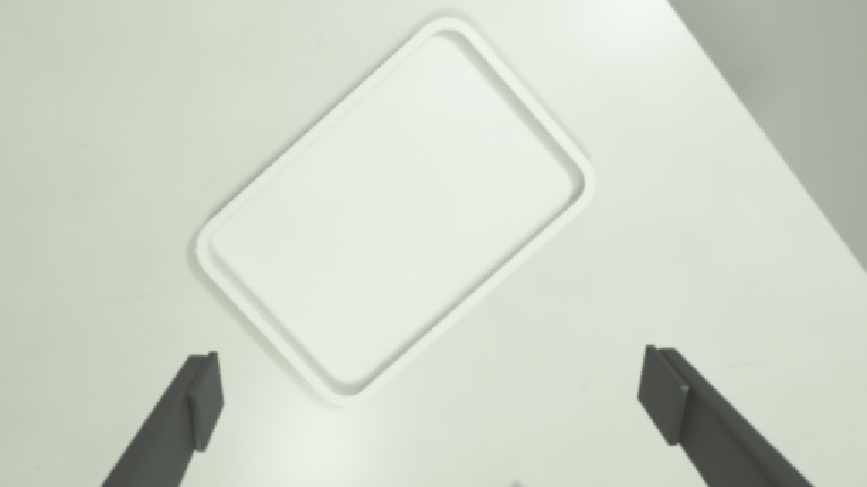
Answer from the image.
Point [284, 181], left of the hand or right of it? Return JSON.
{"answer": "left"}
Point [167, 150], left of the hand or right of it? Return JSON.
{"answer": "left"}
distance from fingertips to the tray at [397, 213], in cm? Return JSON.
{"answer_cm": 23.0}
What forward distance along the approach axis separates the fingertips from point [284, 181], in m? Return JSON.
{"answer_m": 0.230}
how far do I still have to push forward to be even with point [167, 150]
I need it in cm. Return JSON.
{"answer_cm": 23.6}
